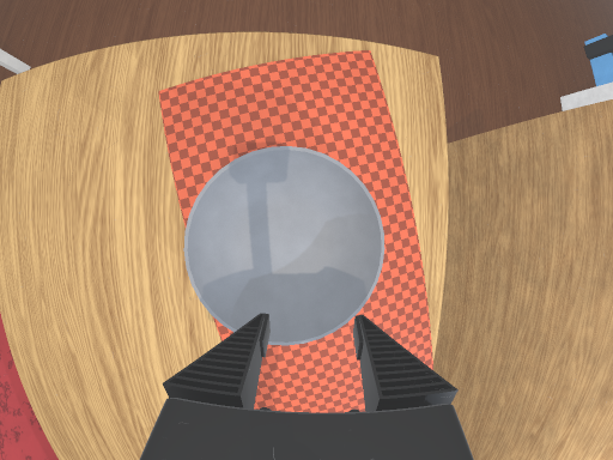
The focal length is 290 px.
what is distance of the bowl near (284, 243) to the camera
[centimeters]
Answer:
26.4
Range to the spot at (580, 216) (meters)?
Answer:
0.356
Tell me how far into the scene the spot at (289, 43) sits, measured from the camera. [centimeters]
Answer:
25.3
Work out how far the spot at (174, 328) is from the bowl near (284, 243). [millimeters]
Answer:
141
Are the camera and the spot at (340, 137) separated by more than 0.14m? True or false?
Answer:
True.
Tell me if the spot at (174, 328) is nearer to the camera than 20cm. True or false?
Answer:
False.
